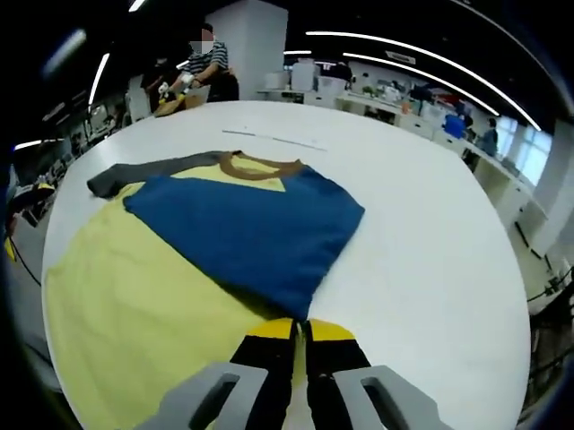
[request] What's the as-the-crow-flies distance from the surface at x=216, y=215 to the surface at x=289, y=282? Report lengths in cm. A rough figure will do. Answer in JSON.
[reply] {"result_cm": 10}
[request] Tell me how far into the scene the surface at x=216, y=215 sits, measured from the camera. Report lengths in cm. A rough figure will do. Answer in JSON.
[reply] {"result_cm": 18}
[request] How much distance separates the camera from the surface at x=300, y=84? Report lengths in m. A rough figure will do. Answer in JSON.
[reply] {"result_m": 1.92}
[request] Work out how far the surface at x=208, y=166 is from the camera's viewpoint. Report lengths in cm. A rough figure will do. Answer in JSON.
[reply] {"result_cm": 27}
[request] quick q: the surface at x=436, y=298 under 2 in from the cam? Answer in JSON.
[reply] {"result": false}
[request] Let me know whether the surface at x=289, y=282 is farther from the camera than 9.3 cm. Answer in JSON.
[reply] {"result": true}
